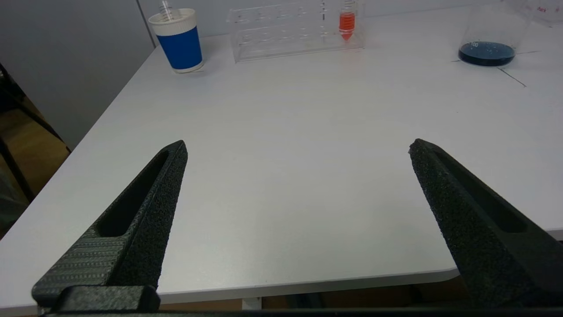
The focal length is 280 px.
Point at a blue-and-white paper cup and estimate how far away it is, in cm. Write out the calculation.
Pixel: (177, 31)
Edges: (172, 19), (184, 72)
Size in pixels = √((184 − 172)² + (72 − 19)²) = 54 px
Physical size ≈ 8.9 cm
Depth = focal length × physical size / size in pixels = 280 × 8.9 / 54 = 46.1 cm
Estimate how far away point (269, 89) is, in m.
0.436
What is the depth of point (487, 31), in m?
0.414
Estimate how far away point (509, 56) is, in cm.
40.6
